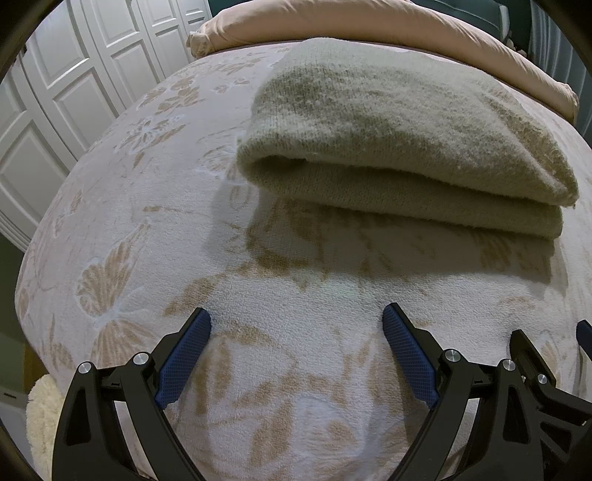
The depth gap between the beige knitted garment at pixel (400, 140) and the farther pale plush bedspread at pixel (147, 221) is 4.5 cm.
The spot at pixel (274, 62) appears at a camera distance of 30.9 cm.
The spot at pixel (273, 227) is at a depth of 12.3 cm.
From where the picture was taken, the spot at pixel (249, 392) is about 8.0 cm away.
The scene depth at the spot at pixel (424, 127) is 8.4 cm.
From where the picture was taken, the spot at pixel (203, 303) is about 10.2 cm away.
